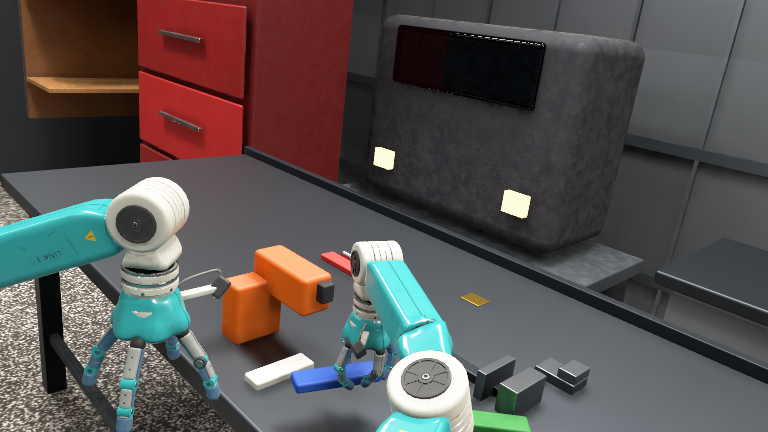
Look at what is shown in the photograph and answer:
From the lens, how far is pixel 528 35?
265.4cm

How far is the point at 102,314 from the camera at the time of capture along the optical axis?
9.534ft

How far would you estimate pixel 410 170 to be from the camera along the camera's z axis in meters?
3.270

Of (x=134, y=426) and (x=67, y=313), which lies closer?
(x=134, y=426)

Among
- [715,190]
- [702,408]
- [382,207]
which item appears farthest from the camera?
[715,190]

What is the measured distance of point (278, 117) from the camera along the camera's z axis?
10.077 feet

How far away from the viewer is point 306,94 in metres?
3.149

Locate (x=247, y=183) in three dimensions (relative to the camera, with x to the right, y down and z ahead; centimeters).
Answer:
(-52.7, -12.6, 229.3)

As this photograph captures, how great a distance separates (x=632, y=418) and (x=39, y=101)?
14.035ft

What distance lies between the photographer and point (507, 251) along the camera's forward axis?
2.939 m

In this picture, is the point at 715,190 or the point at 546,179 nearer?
the point at 546,179

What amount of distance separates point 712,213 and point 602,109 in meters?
0.988

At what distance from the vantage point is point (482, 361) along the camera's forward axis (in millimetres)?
1254

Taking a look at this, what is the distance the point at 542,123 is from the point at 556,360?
1603 millimetres

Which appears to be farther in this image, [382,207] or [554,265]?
[554,265]

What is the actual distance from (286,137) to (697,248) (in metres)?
2.282

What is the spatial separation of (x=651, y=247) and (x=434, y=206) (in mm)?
1282

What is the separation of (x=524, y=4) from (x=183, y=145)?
7.439 ft

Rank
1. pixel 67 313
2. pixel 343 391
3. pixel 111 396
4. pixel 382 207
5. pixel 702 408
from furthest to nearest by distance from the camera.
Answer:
1. pixel 67 313
2. pixel 111 396
3. pixel 382 207
4. pixel 702 408
5. pixel 343 391

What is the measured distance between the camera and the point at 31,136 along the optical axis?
4.720 metres

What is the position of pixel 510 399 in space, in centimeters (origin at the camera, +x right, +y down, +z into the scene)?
(22.7, 32.9, 106.5)

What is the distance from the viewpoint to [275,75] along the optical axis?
9.787 feet

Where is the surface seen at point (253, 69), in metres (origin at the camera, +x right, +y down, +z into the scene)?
(-0.638, -0.716, 2.901)
